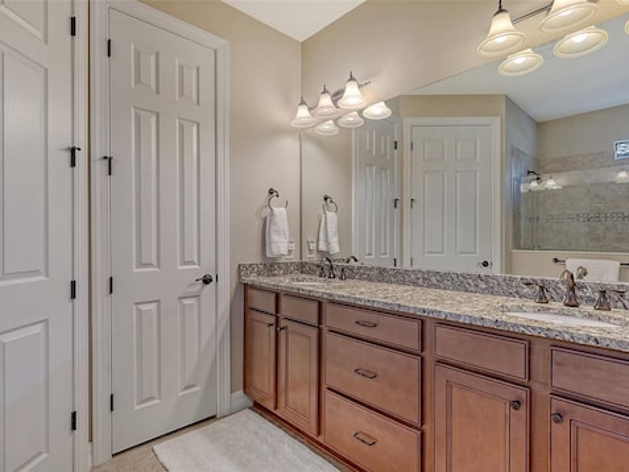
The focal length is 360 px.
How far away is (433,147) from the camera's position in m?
2.11

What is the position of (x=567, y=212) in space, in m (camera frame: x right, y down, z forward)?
(1.16, -0.11, 1.62)

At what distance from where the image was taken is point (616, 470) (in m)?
1.01

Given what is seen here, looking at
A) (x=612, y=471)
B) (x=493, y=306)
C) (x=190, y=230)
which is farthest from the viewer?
(x=190, y=230)

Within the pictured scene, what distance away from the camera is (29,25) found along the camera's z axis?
1553 mm

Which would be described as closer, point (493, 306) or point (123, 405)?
point (493, 306)

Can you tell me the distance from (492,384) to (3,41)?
2.29 metres

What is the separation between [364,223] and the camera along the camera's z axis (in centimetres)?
247

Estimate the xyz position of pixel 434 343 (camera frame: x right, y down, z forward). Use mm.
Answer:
(481, 431, 1425)

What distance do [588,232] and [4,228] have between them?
96.5 inches

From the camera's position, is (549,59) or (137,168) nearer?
(549,59)

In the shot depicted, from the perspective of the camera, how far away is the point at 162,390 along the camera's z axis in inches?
83.8

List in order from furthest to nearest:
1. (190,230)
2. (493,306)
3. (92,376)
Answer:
1. (190,230)
2. (92,376)
3. (493,306)

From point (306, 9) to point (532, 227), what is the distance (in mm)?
2056

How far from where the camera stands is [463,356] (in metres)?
1.34

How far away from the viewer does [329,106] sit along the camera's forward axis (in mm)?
2505

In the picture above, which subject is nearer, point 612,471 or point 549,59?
point 612,471

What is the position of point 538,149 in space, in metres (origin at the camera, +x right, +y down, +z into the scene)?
(1.09, -0.42, 1.72)

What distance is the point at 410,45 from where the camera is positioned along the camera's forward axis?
7.10 ft

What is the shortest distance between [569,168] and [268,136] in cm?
189

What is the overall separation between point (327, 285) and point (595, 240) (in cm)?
134

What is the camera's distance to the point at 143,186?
2.06 meters

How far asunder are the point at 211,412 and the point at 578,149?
2531 mm
